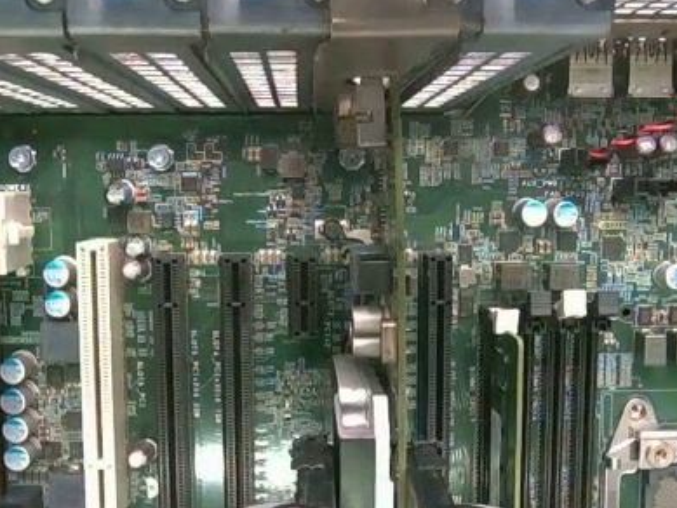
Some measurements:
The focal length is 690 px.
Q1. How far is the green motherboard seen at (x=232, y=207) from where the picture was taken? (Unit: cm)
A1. approx. 21.2 centimetres

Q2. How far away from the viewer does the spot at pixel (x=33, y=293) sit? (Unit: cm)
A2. approx. 21.1 centimetres

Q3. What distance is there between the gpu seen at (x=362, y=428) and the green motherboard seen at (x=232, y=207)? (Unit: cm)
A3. approx. 9.2 centimetres

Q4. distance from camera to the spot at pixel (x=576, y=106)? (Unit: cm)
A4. approx. 21.4 centimetres

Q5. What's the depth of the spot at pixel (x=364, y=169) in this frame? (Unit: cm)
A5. approx. 21.3 centimetres

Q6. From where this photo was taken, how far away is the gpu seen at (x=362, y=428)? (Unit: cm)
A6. approx. 14.5 centimetres

